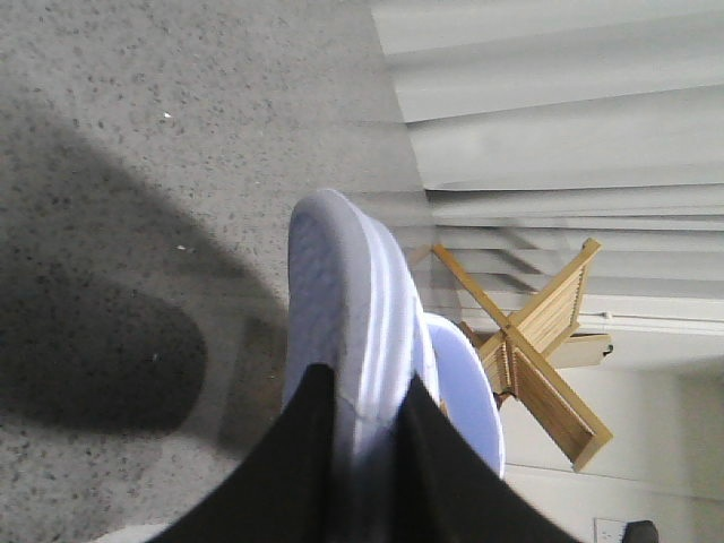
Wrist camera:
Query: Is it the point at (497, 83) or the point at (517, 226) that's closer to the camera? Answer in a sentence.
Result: The point at (497, 83) is the nearer one.
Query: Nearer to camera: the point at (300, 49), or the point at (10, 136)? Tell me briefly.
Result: the point at (10, 136)
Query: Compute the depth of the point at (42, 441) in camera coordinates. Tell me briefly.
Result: Roughly 19.6 centimeters.
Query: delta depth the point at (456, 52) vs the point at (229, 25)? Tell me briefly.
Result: Something like 35.8 centimeters.
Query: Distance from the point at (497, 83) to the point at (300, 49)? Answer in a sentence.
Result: It's about 34.5 centimeters.
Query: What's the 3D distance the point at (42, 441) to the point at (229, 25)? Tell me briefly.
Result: About 22.7 centimeters, straight-line.
